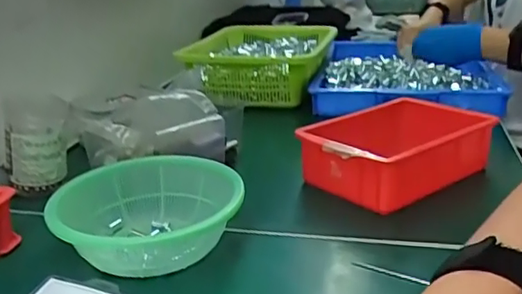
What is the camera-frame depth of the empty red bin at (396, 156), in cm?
62.0
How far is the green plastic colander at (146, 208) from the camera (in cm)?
48.3
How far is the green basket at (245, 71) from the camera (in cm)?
100.6
